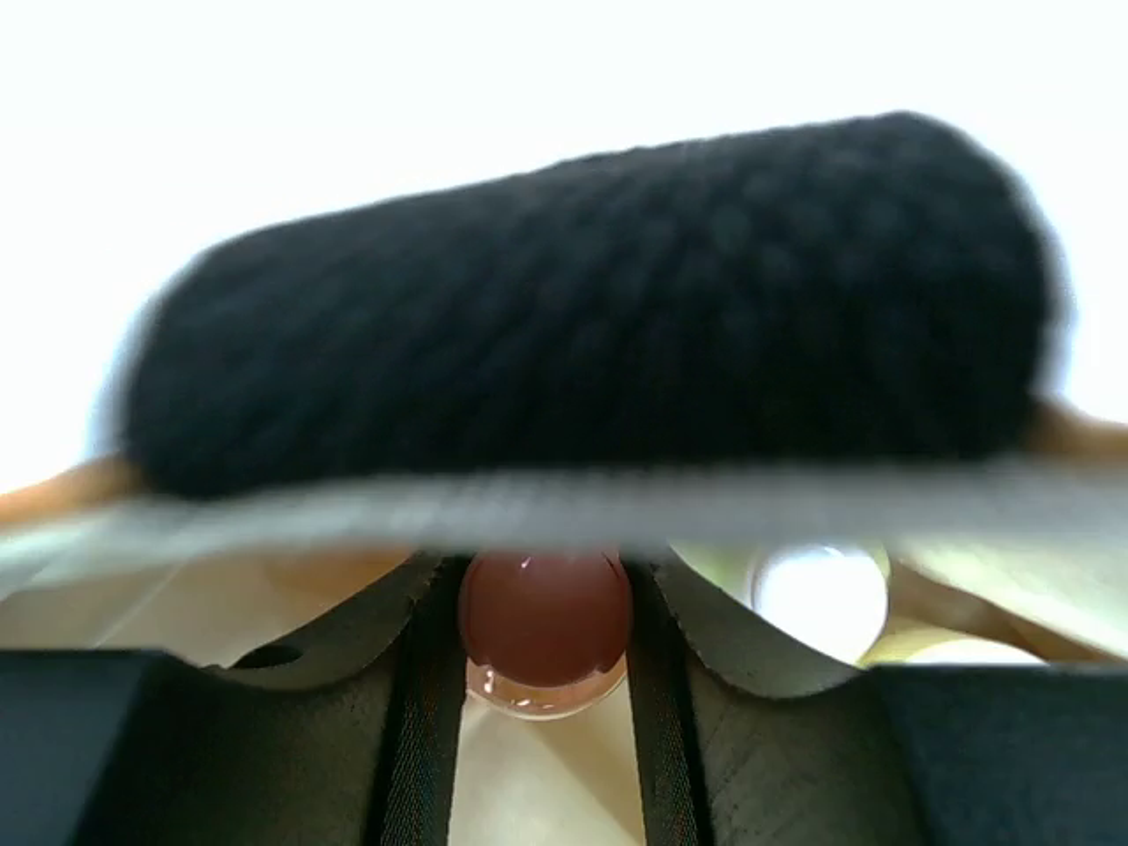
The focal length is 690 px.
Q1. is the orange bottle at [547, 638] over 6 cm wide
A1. no

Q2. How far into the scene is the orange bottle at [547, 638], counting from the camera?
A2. Measured from the camera, the orange bottle at [547, 638] is 4.4 in away.

